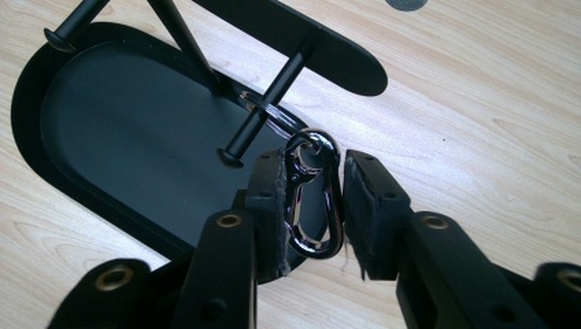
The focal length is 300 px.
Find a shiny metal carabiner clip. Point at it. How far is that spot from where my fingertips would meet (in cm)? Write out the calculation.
Where the fingertips would meet: at (313, 181), depth ≈ 11.2 cm
Shiny metal carabiner clip: at (311, 151), depth ≈ 10.4 cm
Forward = object depth - fingertip depth = 10.4 - 11.2 = -0.8 cm
Right of the fingertips ≈ -0.1 cm
Down from the fingertips ≈ -1.1 cm
Straight-line distance = sqrt(forward^2 + right^2 + down^2) = sqrt((-0.8)^2 + (-0.1)^2 + (-1.1)^2) = 1.4 cm
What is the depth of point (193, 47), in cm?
20.3
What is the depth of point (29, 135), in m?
0.271
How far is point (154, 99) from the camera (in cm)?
28.4
